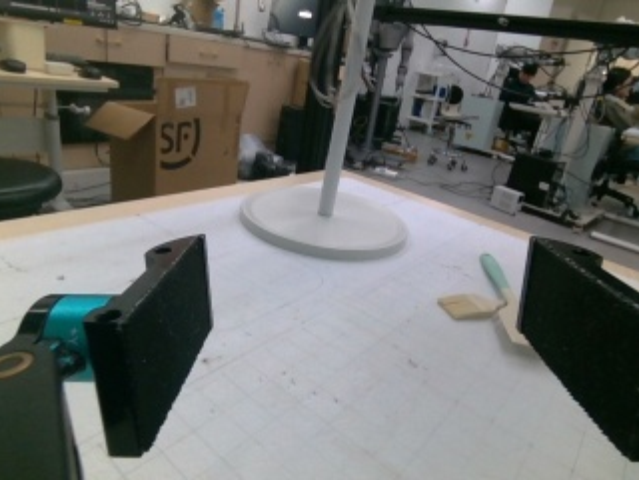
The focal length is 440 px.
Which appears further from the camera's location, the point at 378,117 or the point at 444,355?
the point at 378,117

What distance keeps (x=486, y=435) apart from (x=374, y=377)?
0.077 meters

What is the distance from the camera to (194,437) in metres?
0.230

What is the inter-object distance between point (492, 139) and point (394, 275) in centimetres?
480.5

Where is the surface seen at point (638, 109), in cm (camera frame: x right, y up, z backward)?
(235.3, 96.7, -314.7)

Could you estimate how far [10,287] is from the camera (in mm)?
328

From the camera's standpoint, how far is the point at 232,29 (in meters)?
3.374

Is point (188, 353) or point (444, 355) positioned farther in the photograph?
point (444, 355)

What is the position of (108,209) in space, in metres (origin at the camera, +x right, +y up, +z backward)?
(-0.237, 0.035, -0.488)

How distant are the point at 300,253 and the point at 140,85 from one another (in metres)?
2.613

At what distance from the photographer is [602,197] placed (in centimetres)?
359.6

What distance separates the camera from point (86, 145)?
255.2cm

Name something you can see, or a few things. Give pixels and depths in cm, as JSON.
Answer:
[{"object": "mat", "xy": [320, 331], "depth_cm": 33.4}]

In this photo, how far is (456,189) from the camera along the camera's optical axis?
3.421m

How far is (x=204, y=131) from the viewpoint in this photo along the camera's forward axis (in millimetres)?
1897

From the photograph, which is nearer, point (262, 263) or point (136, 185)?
point (262, 263)

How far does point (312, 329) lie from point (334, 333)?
0.68 inches

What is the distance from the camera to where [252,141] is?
2.772m
